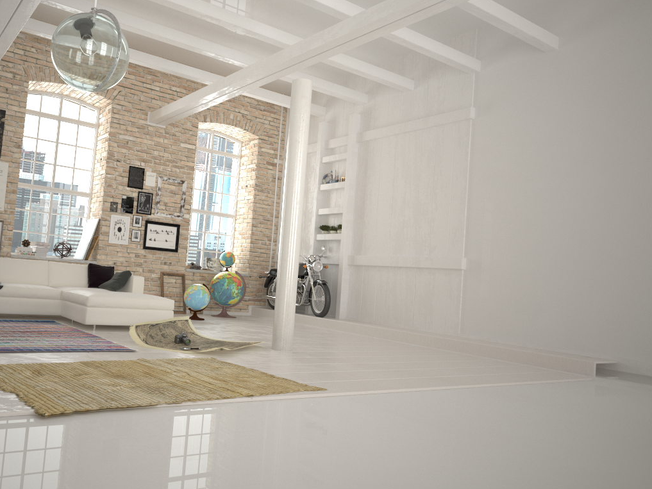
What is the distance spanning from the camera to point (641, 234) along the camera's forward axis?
7.02 meters

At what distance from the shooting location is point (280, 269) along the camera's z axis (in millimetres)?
6446

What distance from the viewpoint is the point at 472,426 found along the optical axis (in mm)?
3717

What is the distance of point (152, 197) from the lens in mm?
10280

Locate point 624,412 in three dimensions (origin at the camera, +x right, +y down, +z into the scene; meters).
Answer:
(2.30, 1.31, 4.82)

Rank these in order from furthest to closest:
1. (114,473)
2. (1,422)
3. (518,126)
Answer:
(518,126) > (1,422) > (114,473)

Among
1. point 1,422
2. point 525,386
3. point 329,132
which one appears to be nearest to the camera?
point 1,422

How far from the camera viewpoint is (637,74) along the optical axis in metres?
7.23

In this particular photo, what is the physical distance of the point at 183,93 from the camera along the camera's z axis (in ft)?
35.2

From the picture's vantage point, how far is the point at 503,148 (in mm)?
8435

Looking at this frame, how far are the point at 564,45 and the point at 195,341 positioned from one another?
607 cm

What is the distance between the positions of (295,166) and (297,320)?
4656mm

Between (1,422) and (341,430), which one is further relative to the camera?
(341,430)

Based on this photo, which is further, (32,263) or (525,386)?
(32,263)

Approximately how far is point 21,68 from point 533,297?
847 cm

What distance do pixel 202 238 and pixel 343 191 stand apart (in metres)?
3.17

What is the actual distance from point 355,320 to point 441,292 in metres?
1.84

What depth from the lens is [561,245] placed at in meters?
7.68

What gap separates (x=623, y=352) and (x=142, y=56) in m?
7.81

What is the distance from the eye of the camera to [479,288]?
334 inches

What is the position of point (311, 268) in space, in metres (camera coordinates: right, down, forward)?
(-0.27, 0.44, 10.66)

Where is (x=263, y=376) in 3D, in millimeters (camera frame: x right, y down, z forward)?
(-500, 1062, 4575)

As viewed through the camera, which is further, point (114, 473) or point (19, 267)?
point (19, 267)
